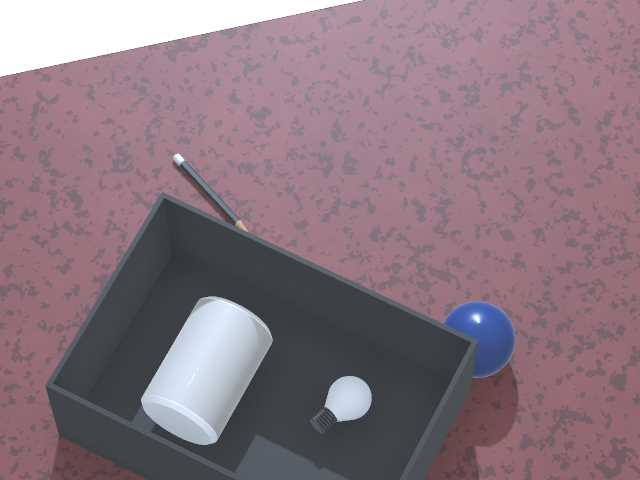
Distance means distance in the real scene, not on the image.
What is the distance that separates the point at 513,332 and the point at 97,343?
0.359 m

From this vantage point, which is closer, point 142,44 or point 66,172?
point 66,172

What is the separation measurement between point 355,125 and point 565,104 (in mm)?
197

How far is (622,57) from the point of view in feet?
7.245

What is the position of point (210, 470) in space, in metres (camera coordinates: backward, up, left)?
(-1.917, -0.188, 0.089)

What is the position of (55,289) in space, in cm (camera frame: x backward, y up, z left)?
(-210.5, -4.4, 23.7)

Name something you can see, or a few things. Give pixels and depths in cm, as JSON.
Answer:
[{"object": "ball", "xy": [487, 334], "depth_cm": 201.9}, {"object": "bulb", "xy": [343, 403], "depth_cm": 202.2}]

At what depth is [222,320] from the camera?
79.14 inches

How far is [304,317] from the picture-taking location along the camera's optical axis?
2091 millimetres

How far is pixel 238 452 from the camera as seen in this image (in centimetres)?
203.8

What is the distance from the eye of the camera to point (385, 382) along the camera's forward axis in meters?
2.066

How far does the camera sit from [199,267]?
2110mm

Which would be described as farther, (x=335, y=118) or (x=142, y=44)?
(x=142, y=44)

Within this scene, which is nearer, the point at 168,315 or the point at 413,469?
the point at 413,469

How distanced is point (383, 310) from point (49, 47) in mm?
1343

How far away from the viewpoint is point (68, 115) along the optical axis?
217.9 cm

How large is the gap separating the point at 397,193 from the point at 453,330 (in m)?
0.224

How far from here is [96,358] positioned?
80.04 inches
